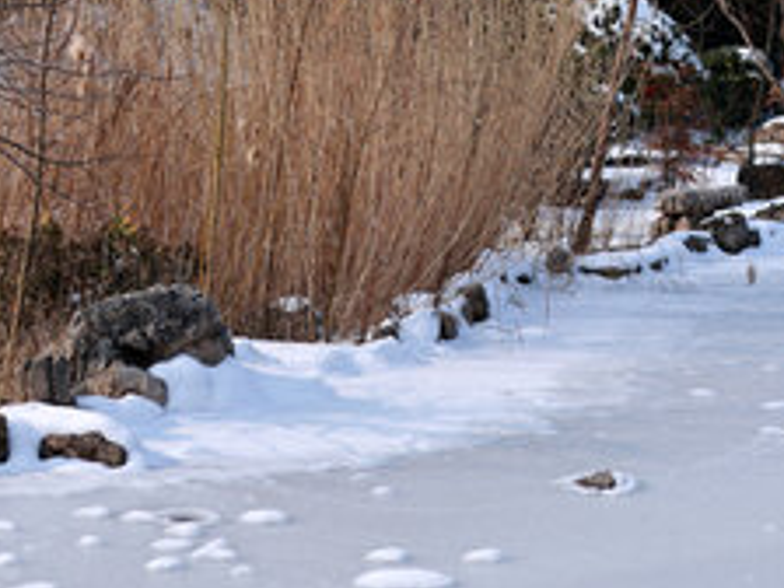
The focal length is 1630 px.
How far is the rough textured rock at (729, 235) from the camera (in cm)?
924.2
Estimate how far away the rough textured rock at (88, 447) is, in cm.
430.5
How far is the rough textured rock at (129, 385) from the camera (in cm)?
480.1
